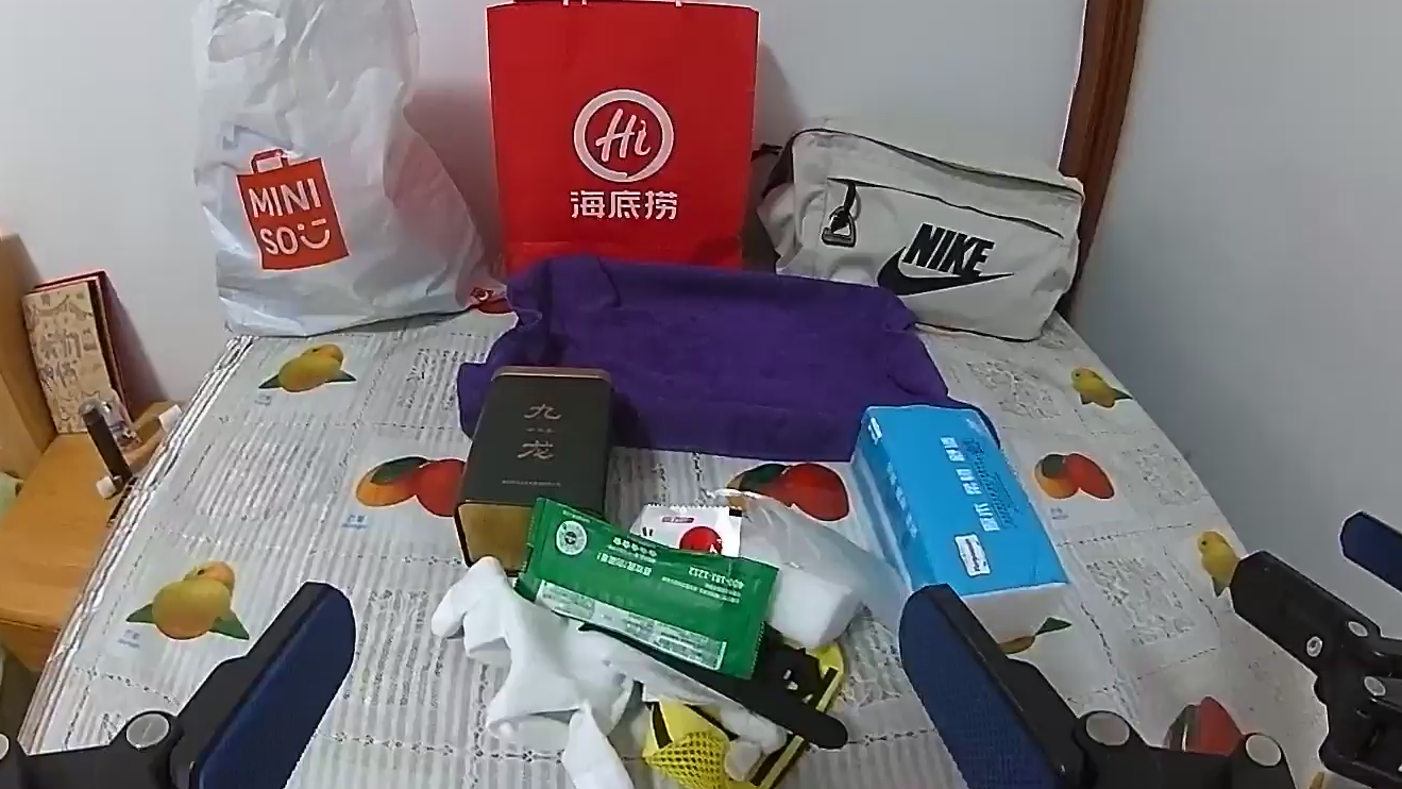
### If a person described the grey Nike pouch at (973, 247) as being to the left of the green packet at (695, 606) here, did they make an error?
yes

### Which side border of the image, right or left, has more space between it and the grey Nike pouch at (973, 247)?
left

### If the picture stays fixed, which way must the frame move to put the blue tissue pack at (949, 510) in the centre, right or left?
right

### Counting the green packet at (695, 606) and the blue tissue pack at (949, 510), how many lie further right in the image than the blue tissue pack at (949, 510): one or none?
none

